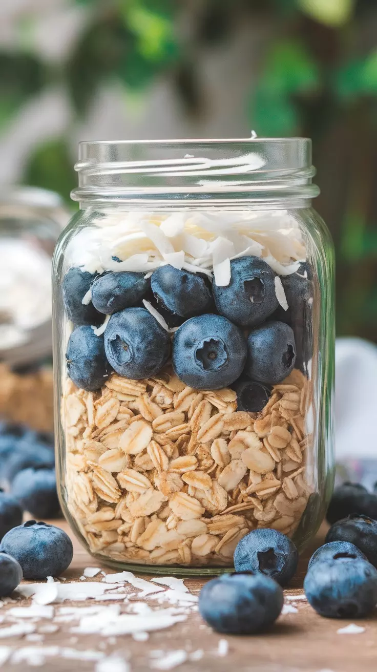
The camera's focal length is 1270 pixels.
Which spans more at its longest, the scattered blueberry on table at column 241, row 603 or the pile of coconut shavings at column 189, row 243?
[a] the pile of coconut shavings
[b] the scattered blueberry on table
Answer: [a] the pile of coconut shavings
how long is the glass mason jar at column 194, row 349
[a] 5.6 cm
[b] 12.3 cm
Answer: [b] 12.3 cm
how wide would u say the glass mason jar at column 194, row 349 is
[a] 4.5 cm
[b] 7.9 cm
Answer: [b] 7.9 cm
